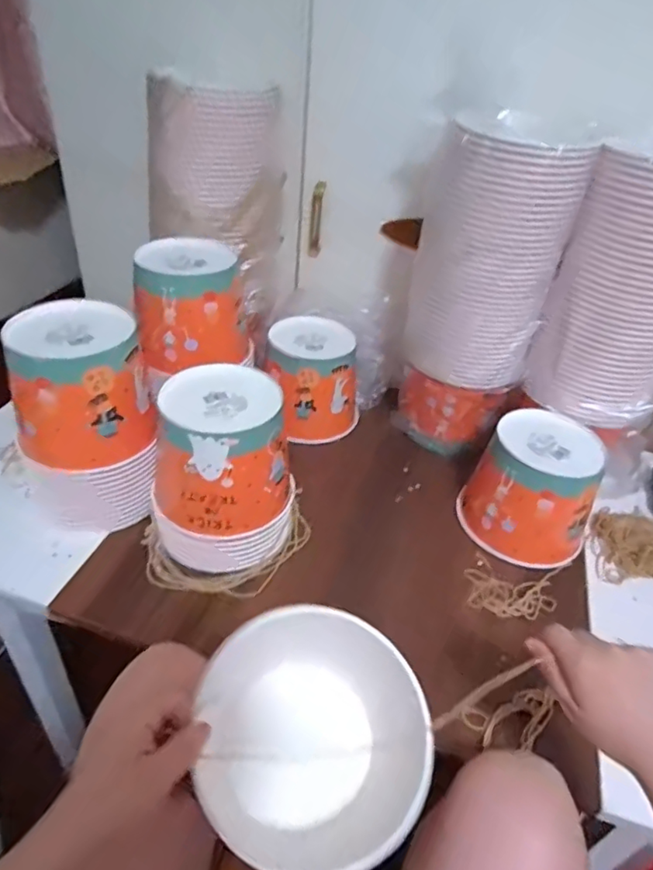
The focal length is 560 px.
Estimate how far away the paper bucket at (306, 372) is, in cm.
84.2
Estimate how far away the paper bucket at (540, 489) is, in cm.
69.7
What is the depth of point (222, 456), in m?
0.555
